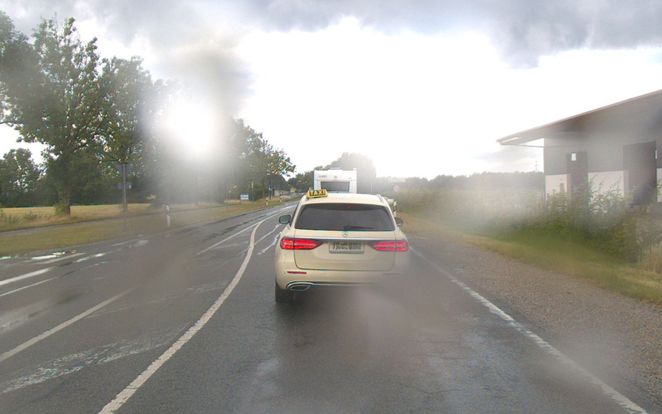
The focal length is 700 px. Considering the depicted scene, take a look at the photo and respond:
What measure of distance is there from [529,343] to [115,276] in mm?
8501

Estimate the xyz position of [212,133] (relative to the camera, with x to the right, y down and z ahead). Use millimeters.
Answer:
(-12699, -7487, 75081)

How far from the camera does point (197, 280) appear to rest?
12.3m

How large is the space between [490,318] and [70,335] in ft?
15.8

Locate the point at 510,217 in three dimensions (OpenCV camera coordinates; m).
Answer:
(7.81, 0.46, 30.48)

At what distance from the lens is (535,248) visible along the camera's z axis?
20.3 meters

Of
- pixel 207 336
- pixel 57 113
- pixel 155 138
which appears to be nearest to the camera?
pixel 207 336

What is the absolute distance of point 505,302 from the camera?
33.3 ft

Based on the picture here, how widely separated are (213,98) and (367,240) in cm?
6595

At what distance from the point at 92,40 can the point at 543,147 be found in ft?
171

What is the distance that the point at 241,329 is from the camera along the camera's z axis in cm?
777

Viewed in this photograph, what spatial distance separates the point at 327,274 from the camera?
8565mm

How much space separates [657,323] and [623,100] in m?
40.2

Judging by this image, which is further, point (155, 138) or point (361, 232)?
point (155, 138)

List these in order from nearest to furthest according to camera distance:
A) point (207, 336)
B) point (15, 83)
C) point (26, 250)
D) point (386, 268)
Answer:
1. point (207, 336)
2. point (386, 268)
3. point (26, 250)
4. point (15, 83)

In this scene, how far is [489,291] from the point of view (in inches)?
451

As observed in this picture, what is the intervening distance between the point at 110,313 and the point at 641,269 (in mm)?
12345

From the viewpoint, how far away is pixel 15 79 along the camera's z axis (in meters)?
31.0

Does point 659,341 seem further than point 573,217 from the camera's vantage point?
No

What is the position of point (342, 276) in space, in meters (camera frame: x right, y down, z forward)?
(0.14, 0.81, 8.58)

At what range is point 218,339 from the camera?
7.37 meters

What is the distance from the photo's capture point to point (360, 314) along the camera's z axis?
854 centimetres

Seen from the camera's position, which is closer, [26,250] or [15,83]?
[26,250]
